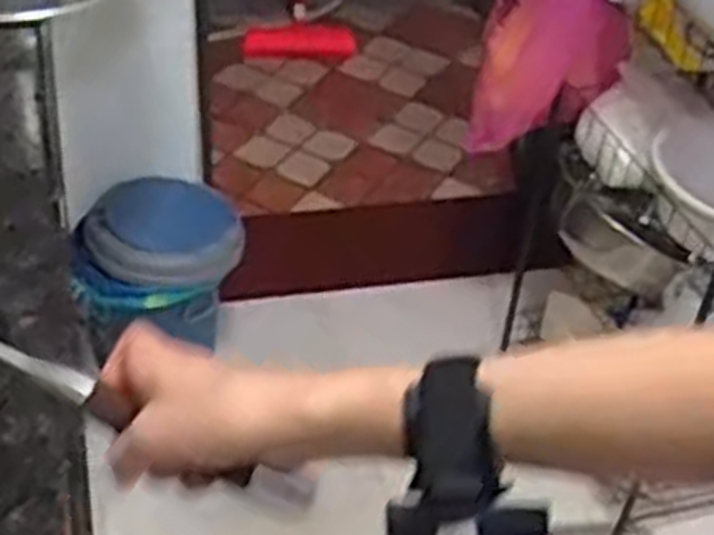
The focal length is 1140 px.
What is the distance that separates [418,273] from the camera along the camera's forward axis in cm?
230.3

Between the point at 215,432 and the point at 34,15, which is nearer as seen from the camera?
the point at 215,432

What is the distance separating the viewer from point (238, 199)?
2.328 metres

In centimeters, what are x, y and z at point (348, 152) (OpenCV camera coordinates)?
(-1.9, -25.2, 253.1)

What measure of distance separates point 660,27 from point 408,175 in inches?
41.62

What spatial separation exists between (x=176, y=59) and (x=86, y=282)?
357 millimetres

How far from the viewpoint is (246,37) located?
2.682 metres

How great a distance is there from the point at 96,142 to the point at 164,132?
0.103m

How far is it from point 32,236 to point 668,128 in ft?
3.355

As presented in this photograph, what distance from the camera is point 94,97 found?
1.702m

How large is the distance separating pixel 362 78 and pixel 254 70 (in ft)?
0.929

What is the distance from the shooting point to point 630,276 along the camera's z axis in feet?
5.430

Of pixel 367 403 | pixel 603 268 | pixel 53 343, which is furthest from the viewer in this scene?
pixel 603 268

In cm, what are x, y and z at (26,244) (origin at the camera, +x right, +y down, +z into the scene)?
(-26.1, -1.8, 90.8)

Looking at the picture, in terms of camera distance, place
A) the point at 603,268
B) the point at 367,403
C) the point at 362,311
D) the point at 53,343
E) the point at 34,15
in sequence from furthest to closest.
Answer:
the point at 362,311 > the point at 603,268 > the point at 34,15 > the point at 53,343 > the point at 367,403

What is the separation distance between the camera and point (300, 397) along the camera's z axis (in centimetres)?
48.2

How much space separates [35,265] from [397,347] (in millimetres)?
1229

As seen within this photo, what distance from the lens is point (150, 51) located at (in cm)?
170.1

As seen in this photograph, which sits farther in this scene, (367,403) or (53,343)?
(53,343)

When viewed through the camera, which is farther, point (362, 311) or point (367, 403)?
point (362, 311)

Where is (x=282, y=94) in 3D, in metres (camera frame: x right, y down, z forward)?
(-0.171, -0.397, 2.667)

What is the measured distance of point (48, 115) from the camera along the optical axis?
1069mm

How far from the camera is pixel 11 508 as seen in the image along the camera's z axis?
2.339 ft
